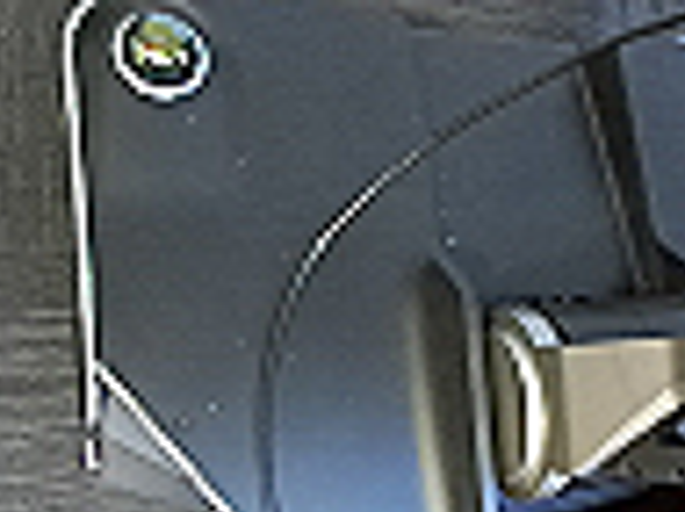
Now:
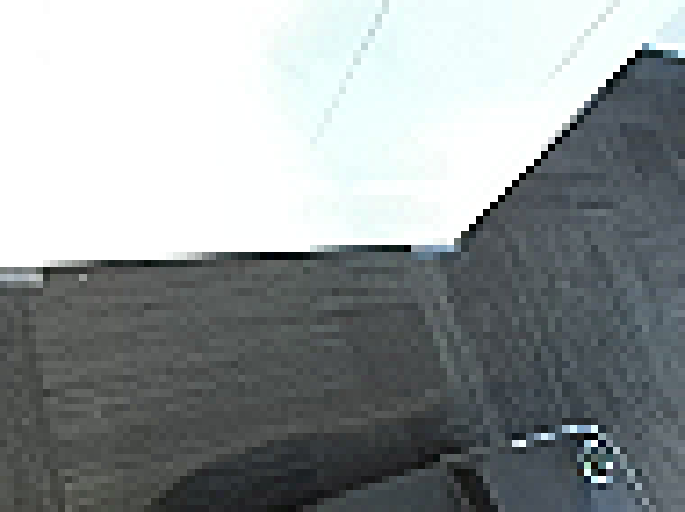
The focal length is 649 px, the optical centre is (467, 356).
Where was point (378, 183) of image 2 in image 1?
out of view
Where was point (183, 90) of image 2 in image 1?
out of view
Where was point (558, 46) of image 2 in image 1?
out of view
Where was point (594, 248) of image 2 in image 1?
out of view
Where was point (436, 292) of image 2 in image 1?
out of view
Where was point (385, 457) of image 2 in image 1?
hidden
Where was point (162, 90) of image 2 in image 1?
out of view
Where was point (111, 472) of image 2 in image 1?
out of view
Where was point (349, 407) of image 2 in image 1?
[472, 0]
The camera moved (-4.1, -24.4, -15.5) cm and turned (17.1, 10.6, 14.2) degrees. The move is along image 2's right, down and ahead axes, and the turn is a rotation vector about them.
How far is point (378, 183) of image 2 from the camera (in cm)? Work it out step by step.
Match in image 1: out of view, so can't triangulate
Depth ~ 98.3 cm
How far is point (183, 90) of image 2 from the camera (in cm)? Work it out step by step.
Match in image 1: out of view, so can't triangulate
Depth ~ 67.8 cm
